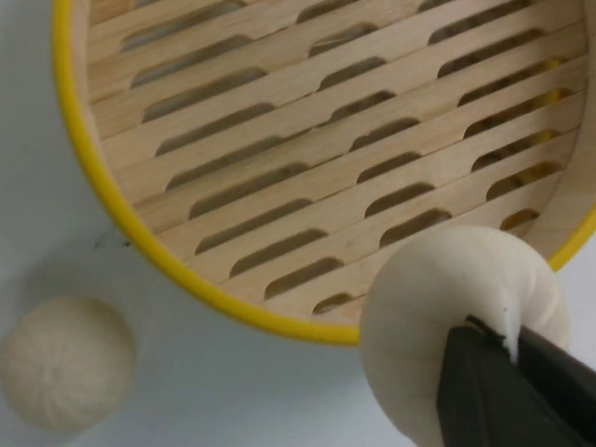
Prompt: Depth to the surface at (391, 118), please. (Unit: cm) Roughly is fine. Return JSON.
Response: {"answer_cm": 24}

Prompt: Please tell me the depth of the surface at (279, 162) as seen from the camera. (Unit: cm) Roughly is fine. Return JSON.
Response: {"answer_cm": 23}

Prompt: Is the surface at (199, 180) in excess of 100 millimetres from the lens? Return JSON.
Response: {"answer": true}

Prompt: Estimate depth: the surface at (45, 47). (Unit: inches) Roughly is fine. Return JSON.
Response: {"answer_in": 10}

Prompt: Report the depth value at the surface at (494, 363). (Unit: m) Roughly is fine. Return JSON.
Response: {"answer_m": 0.10}

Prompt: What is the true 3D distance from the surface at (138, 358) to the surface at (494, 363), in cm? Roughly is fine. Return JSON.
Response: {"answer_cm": 18}

